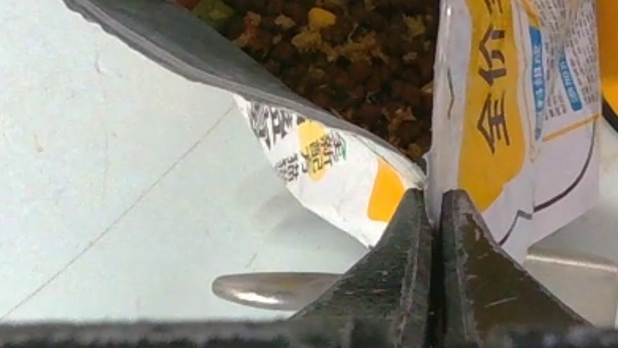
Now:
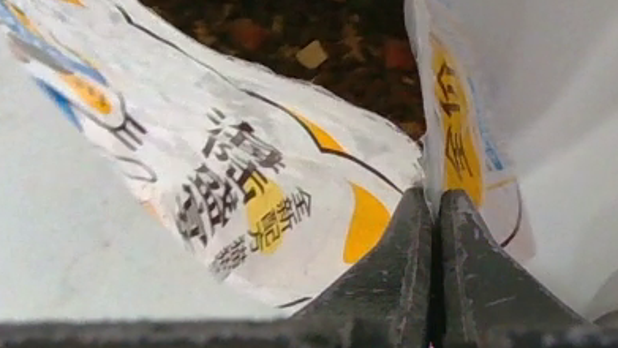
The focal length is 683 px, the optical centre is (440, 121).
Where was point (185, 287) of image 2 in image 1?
out of view
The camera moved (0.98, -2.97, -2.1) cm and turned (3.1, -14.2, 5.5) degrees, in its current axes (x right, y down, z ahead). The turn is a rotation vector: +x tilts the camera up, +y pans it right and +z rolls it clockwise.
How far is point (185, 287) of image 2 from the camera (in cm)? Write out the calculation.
Match in image 1: out of view, so can't triangulate
Depth ≈ 41.2 cm
